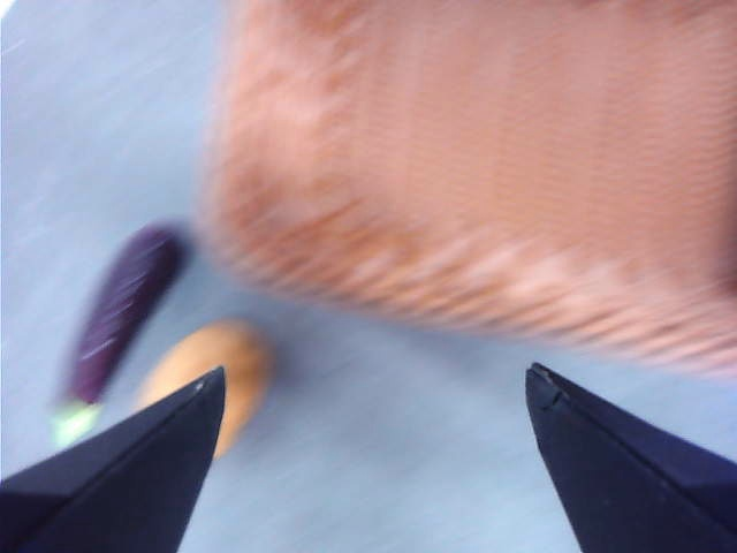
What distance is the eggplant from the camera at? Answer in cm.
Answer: 36.4 cm
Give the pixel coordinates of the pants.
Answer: no pants in view
